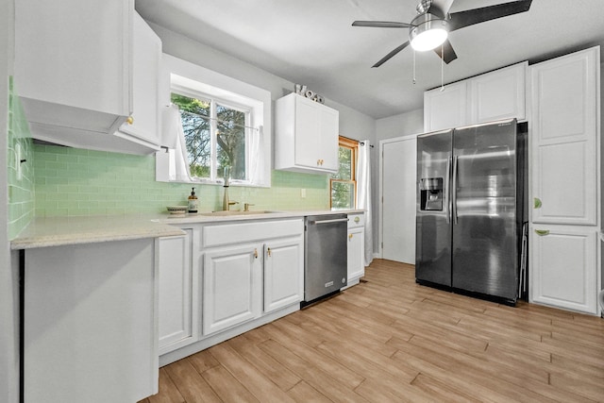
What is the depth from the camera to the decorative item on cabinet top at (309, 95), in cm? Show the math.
Edge pixels: (294, 86), (324, 101)
True span across the line of sight ≈ 40.1 cm
Span in the image = √((324 - 294)² + (101 - 86)²) = 34 px
Focal length ≈ 260 px
Distance = focal length · true span / span in the image = 260 · 40.1 / 34 = 306.6 cm
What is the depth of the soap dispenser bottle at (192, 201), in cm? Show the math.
Edge pixels: (193, 187), (192, 213)
True span across the line of sight ≈ 21.9 cm
Span in the image = √((193 - 192)² + (213 - 187)²) = 26 px
Distance = focal length · true span / span in the image = 260 · 21.9 / 26 = 219.0 cm
